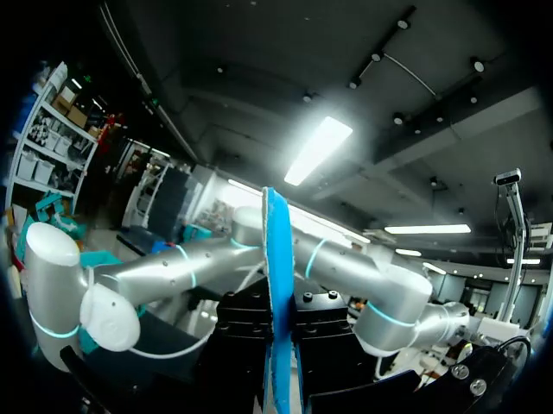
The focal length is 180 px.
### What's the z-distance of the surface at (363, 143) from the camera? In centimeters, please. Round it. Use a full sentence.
In camera coordinates, the surface at (363, 143) has a depth of 253 centimeters.

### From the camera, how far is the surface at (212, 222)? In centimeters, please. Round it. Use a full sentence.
The surface at (212, 222) has a depth from the camera of 493 centimeters.

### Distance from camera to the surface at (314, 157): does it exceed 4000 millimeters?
No

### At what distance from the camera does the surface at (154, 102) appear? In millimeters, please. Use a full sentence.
In this image, the depth of the surface at (154, 102) is roughly 2527 millimeters.

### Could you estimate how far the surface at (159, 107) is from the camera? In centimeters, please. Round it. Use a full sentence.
In camera coordinates, the surface at (159, 107) has a depth of 273 centimeters.

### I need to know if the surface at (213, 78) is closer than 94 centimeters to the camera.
No

